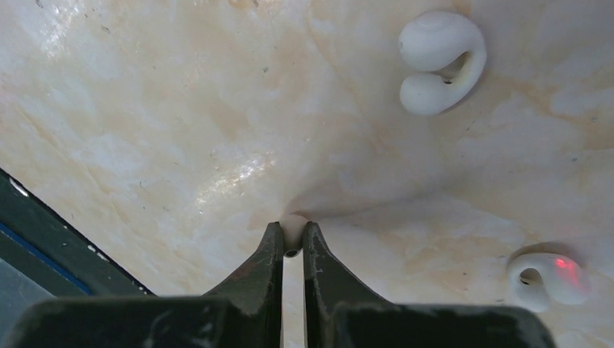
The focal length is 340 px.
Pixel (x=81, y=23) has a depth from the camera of 13.0 centimeters.
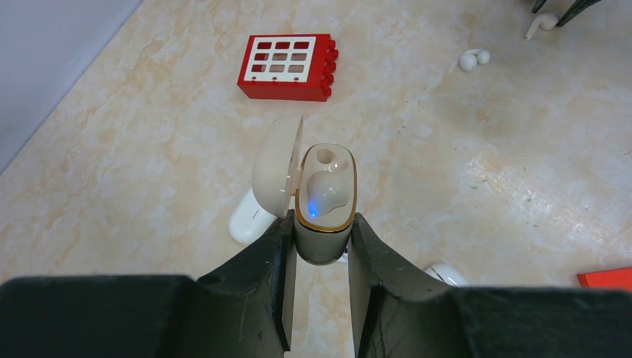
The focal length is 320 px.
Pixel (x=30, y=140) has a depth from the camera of 46.2 centimeters.
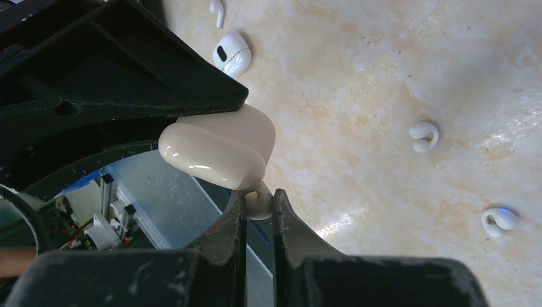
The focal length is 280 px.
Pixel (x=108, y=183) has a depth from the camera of 83.6 centimeters.
